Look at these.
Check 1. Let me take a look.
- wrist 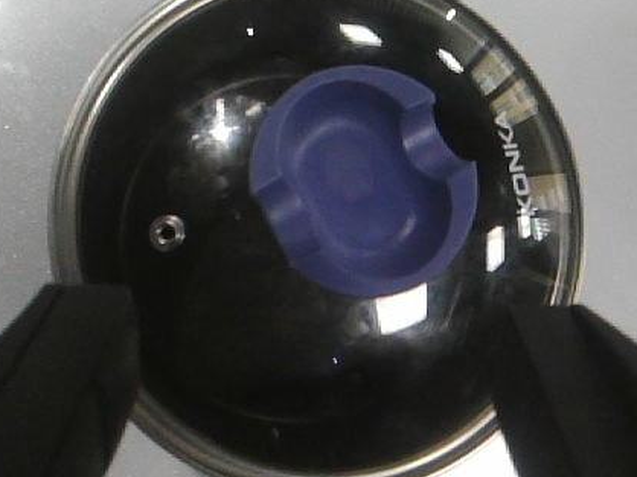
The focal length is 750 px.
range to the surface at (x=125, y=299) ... 10.6 cm
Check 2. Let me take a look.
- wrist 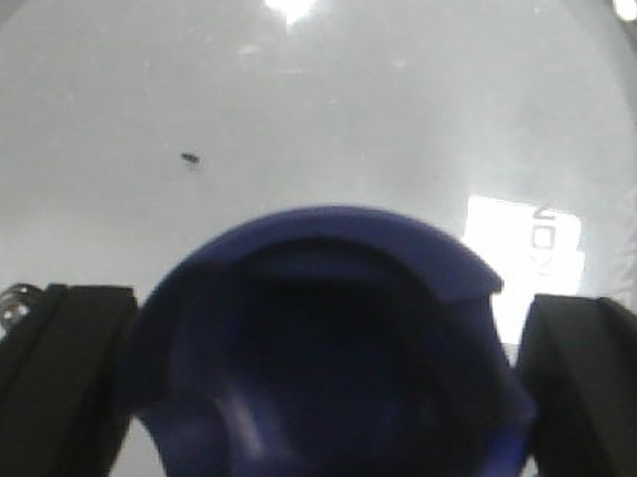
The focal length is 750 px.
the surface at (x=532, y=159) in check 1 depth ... 25.8 cm
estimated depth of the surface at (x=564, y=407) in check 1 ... 9.2 cm
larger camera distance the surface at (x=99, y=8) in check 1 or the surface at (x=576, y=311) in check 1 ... The surface at (x=99, y=8) in check 1
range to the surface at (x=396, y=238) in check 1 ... 19.6 cm
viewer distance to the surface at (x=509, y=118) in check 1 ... 25.7 cm
